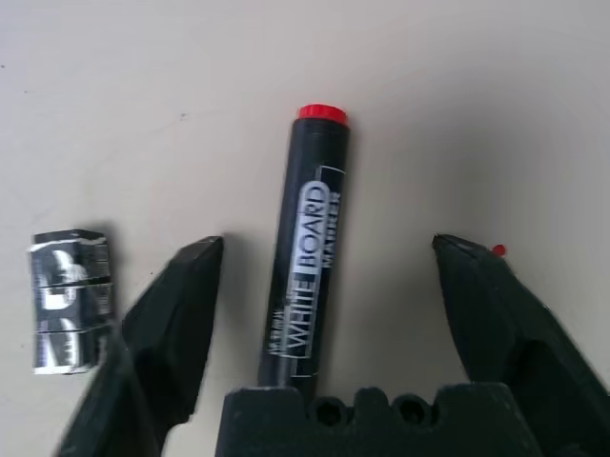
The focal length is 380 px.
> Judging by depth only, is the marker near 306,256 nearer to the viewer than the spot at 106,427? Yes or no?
No.
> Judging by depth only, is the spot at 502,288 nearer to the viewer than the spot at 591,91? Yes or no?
Yes.
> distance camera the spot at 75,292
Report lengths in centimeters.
11.0
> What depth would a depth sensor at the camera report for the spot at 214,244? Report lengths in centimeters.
11.3
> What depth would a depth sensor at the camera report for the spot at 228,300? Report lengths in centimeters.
12.1
